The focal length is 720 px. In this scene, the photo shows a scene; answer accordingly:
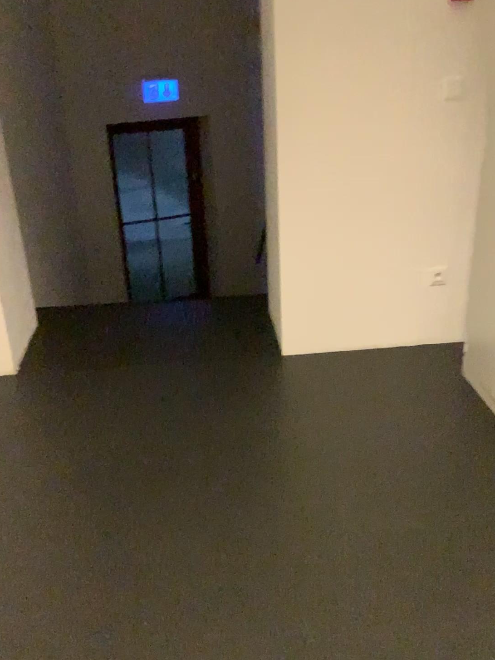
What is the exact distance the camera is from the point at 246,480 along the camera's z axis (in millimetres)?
2455

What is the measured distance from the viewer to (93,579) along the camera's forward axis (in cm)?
203

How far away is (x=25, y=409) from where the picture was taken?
9.76 ft

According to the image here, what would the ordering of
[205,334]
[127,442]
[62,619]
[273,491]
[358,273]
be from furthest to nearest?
1. [205,334]
2. [358,273]
3. [127,442]
4. [273,491]
5. [62,619]

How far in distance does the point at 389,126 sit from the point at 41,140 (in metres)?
2.56

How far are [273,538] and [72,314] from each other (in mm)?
2275

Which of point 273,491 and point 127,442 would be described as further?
point 127,442

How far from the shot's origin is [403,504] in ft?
7.52

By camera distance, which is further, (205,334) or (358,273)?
(205,334)

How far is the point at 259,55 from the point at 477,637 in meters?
2.24

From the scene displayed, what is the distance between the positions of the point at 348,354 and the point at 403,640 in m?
1.72

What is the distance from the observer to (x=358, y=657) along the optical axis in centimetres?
174

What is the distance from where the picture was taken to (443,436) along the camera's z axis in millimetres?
2660

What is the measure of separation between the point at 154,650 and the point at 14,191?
3.14 meters

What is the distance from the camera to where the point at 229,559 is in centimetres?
209

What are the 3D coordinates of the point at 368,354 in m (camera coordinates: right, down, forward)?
(0.56, 0.12, 3.35)

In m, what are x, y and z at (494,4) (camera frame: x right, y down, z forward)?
(0.90, -1.19, 2.67)

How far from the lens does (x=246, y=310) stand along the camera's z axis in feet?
13.2

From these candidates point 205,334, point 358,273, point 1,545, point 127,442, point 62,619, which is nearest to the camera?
point 62,619

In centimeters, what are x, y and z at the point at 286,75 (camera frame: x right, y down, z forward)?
(16, -101, 291)

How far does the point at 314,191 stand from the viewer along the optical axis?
10.2ft

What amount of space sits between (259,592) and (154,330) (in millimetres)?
2003

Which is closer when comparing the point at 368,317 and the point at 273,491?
the point at 273,491
